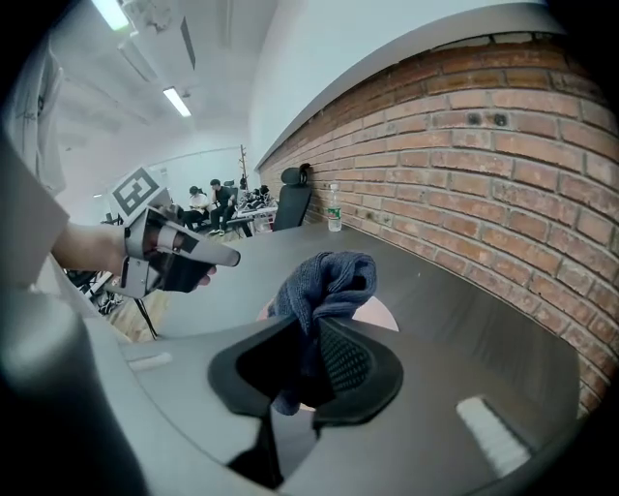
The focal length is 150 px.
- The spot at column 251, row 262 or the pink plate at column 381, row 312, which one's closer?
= pink plate at column 381, row 312
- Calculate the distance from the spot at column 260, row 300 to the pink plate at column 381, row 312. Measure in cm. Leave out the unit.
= 27.9
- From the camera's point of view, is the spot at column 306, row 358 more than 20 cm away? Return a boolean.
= False
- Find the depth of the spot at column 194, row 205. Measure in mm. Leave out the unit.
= 3047
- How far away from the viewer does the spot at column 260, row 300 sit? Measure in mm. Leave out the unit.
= 343
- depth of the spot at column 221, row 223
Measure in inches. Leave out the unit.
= 122.7
